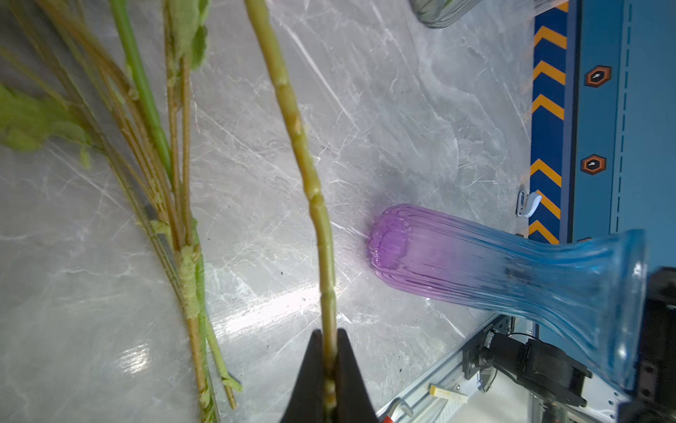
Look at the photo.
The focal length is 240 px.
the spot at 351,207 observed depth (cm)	30
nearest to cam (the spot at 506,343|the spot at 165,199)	spot at 165,199
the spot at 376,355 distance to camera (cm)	35
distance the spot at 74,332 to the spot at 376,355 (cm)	33
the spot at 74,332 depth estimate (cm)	17
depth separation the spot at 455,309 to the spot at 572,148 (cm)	16
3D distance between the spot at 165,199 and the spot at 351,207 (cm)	20
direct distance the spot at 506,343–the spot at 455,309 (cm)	16
